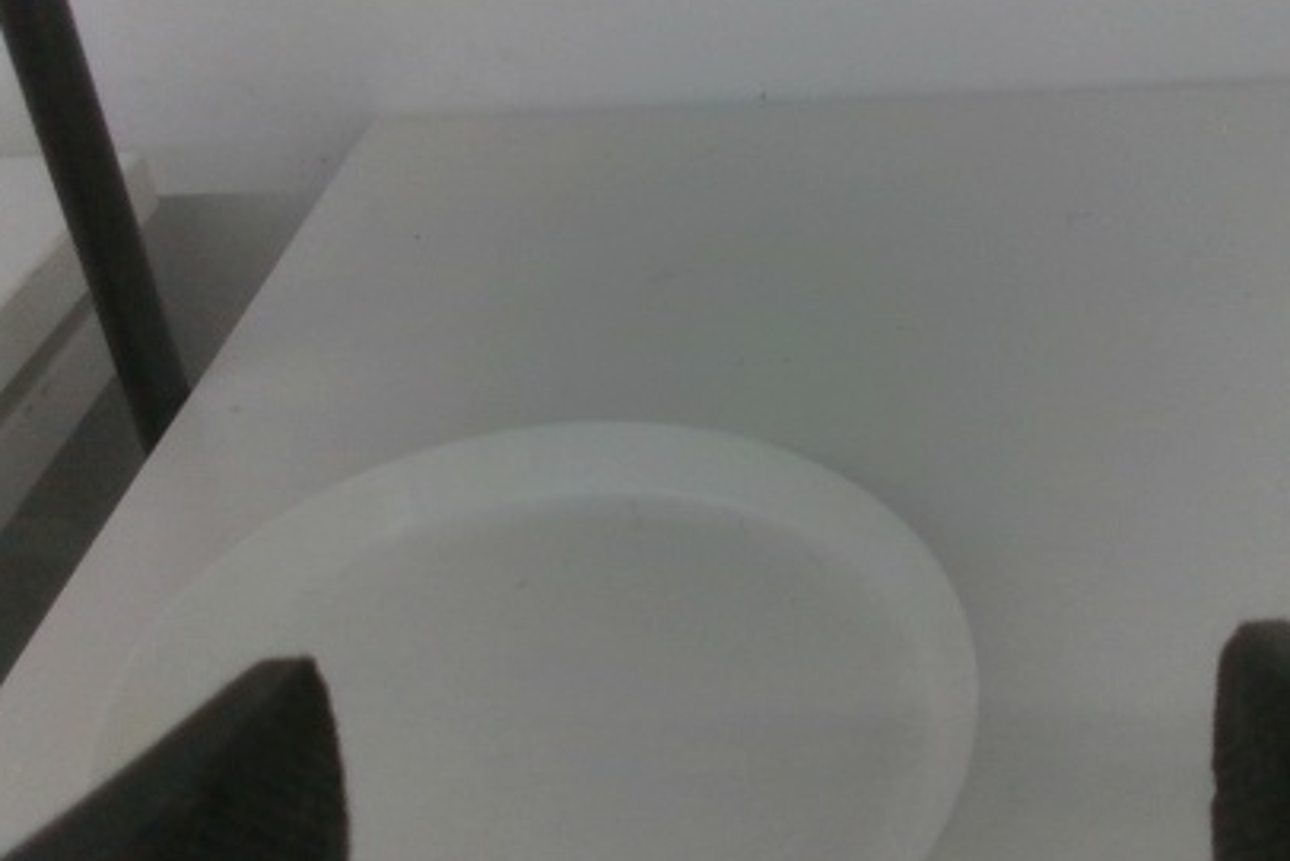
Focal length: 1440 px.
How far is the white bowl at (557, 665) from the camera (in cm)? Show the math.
Actual size ≈ 19.2 cm
Edges: (128, 684), (977, 684)
Size in the image = 977 - 128 = 849 px
Depth = focal length × actual size / size in the image = 1440 × 19.2 / 849 = 32.6 cm
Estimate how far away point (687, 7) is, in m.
0.608
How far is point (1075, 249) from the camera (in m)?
0.504
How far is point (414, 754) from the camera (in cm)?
31.9
